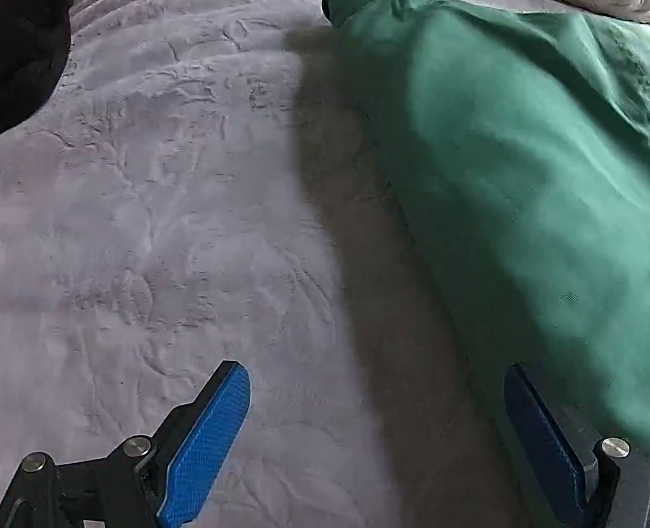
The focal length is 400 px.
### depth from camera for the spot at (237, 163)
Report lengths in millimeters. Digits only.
242

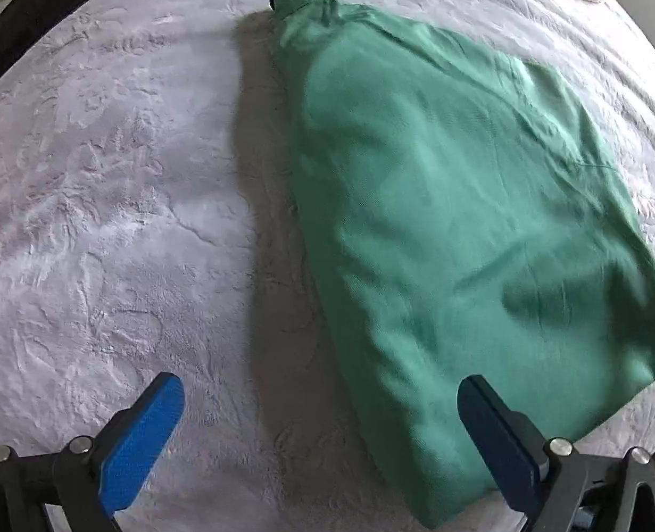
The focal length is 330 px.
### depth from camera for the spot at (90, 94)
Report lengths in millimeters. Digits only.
203

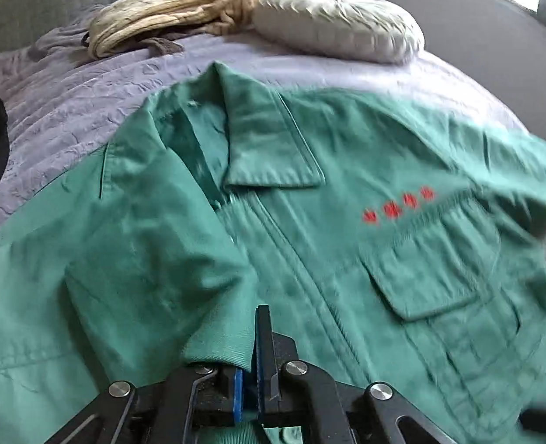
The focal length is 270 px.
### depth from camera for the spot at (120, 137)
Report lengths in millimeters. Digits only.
212

